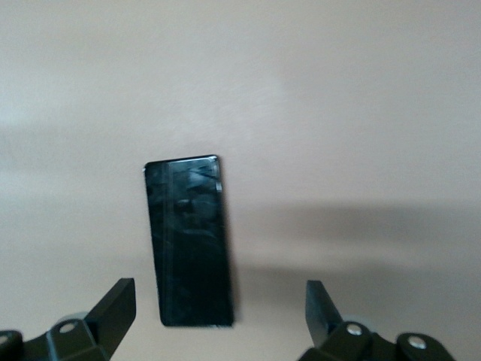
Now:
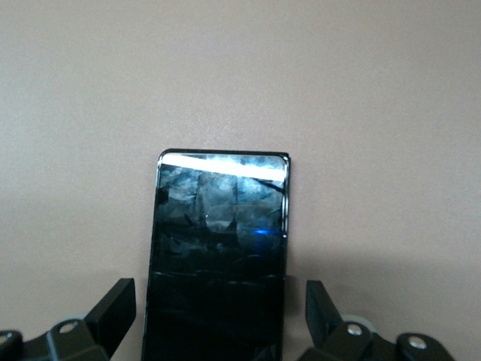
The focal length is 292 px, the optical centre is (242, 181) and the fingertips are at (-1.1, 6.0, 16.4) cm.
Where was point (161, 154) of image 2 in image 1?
[143, 167]
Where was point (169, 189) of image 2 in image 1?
[153, 187]
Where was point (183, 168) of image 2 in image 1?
[158, 173]
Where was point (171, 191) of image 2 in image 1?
[155, 189]
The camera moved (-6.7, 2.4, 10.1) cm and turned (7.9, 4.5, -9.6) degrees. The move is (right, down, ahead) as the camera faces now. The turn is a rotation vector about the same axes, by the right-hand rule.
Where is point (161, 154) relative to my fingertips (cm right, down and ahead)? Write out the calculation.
Match in image 1: (143, 167)
Lens distortion: small
With the camera's turn undone = (143, 167) rotated by (-7.9, -4.5, 9.6) degrees = (117, 189)
Disparity in x = 117 - 161 = -44 px
Pixels from centre = 117 - 242 = -125 px
Depth = (focal length * move right - pixels from centre * move ahead) / disparity = (292 * (-6.7) - (-125) * 10.1) / (-44) = (-1956.4 - (-1262.5)) / (-44) = -693.9 / (-44) = 15.8 cm
Right of the camera = (x - centre x) * depth / focal length = (161 - 242) * 15.8 / 292 = -4.4 cm
Down from the camera = (y - centre y) * depth / focal length = (154 - 181) * 15.8 / 292 = -1.5 cm
Offset = (right, down, depth) - fingertips = (-4.4, -1.5, 15.8) - (-1.1, 6.0, 16.4) = (-3.3, -7.5, -0.6) cm
Is that point where the fingertips would close? no
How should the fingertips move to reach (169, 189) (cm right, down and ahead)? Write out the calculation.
Match in image 1: (153, 187)
Lens distortion: small
With the camera's turn undone = (153, 187) rotated by (-7.9, -4.5, 9.6) degrees = (123, 211)
Disparity in x = 123 - 169 = -46 px
Pixels from centre = 123 - 242 = -119 px
Depth = (focal length * move right - pixels from centre * move ahead) / disparity = (292 * (-6.7) - (-119) * 10.1) / (-46) = (-1956.4 - (-1201.9)) / (-46) = -754.5 / (-46) = 16.4 cm
Right of the camera = (x - centre x) * depth / focal length = (169 - 242) * 16.4 / 292 = -4.1 cm
Down from the camera = (y - centre y) * depth / focal length = (189 - 181) * 16.4 / 292 = 0.4 cm
Offset = (right, down, depth) - fingertips = (-4.1, 0.4, 16.4) - (-1.1, 6.0, 16.4) = (-3.0, -5.6, 0.0) cm
Is that point where the fingertips would close? no
